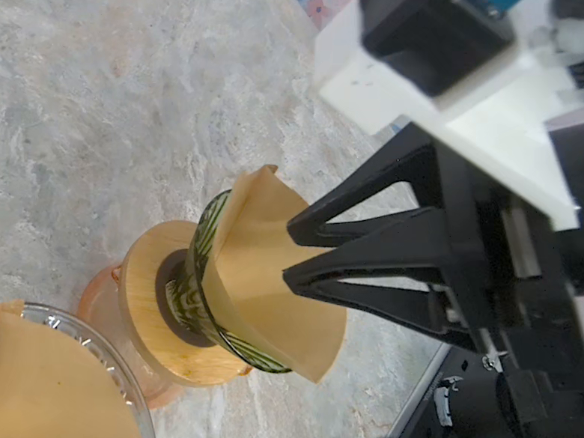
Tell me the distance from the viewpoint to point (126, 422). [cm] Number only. 19.1
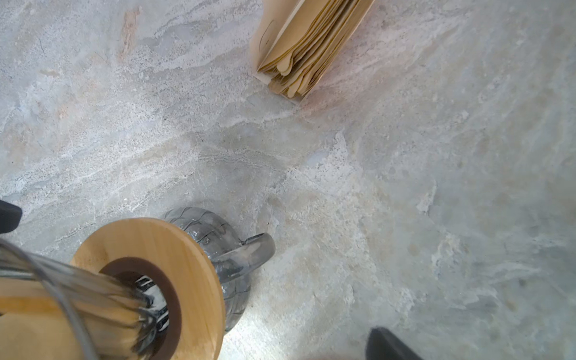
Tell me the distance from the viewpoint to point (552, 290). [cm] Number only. 22.3
